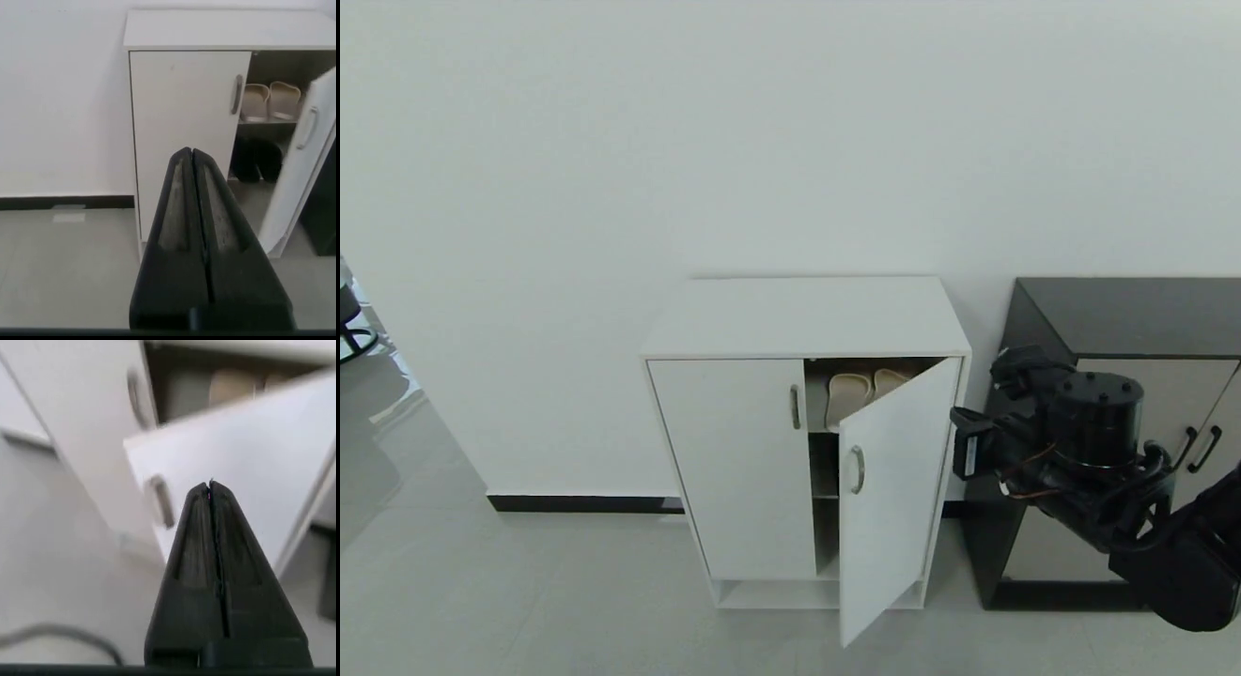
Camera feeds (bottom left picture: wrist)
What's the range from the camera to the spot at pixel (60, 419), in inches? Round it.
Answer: approx. 26 in
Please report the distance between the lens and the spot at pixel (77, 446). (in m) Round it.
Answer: approx. 0.73 m
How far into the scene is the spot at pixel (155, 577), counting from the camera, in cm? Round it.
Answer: approx. 103 cm
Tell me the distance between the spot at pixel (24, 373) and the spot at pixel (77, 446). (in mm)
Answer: approx. 195 mm
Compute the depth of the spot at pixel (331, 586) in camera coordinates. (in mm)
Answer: approx. 948 mm
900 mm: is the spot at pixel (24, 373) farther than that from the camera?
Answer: no
